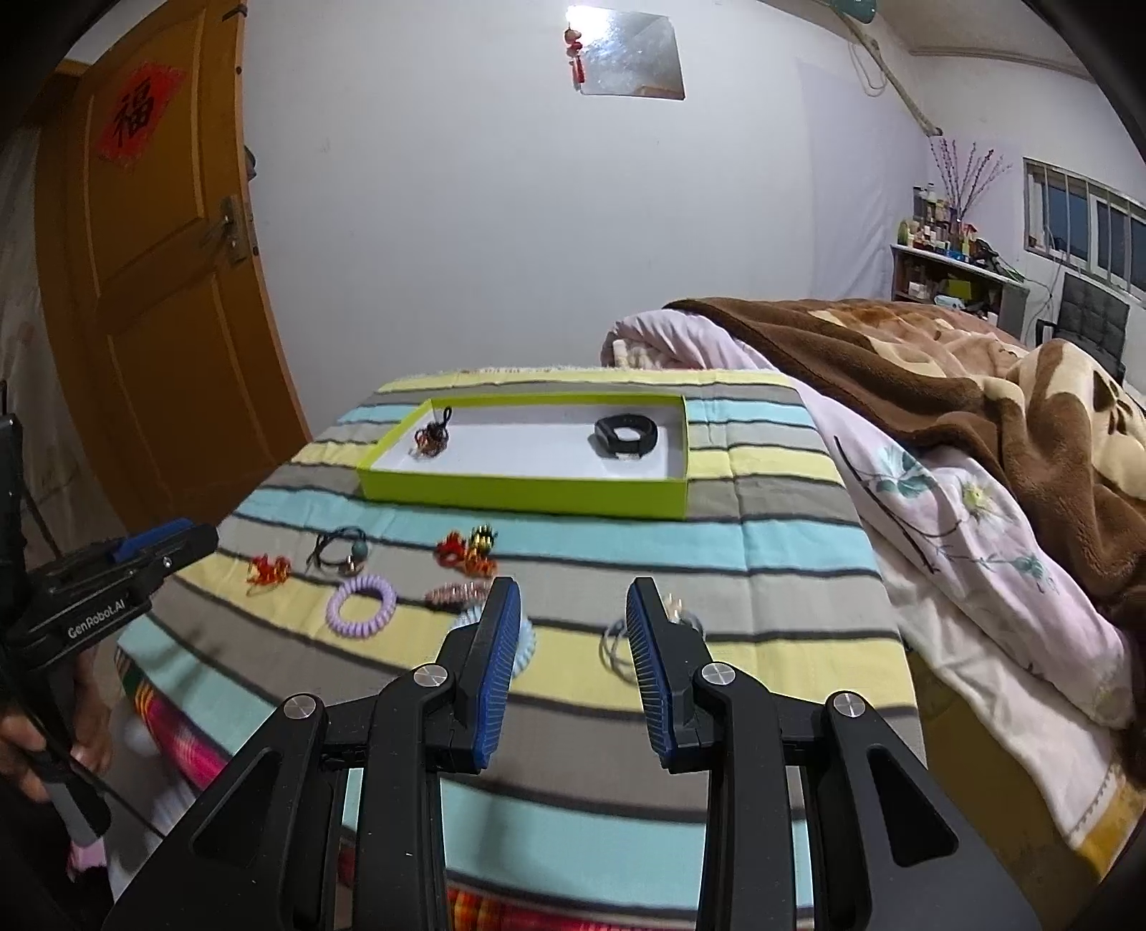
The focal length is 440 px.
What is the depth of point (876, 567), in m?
0.243
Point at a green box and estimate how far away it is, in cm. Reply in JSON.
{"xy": [662, 495], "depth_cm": 30.3}
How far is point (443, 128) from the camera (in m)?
1.003
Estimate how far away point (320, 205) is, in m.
1.029
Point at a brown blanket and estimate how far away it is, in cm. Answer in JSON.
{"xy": [932, 376], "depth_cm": 54.9}
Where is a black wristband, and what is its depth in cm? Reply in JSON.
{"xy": [607, 428], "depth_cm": 39.3}
